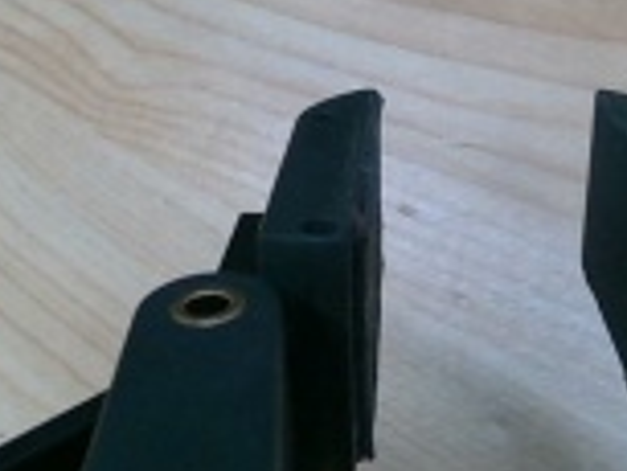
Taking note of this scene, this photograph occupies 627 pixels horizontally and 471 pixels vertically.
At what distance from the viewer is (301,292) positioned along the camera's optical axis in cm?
7.5

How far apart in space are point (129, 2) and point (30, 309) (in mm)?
66

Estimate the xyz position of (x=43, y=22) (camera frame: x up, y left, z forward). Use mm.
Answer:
(43, 53, 180)

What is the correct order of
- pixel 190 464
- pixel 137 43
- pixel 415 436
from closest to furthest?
pixel 190 464 < pixel 415 436 < pixel 137 43

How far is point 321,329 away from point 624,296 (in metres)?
0.033

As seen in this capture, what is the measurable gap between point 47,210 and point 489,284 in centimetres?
7.6

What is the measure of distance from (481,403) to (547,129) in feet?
0.163

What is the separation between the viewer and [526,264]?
14.0cm

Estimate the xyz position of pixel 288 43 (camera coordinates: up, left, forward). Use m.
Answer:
(0.037, 0.004, 0.168)

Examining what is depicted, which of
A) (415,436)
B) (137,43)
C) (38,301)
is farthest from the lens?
(137,43)

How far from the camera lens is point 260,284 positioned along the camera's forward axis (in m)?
0.073

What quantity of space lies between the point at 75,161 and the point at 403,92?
5.9 cm

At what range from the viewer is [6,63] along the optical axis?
17.6 cm

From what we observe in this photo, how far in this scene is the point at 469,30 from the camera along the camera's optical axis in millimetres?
163

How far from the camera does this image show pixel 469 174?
149 millimetres

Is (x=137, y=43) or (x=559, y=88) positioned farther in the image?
(x=137, y=43)

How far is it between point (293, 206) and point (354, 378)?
0.016m

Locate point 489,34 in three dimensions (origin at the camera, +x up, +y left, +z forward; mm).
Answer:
(38, -33, 162)

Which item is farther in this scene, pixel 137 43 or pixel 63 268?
pixel 137 43

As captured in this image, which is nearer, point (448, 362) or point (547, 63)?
point (448, 362)

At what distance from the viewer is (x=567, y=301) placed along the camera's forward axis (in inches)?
5.34

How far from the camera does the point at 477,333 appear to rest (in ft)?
0.445

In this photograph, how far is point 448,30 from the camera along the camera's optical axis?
0.538 feet
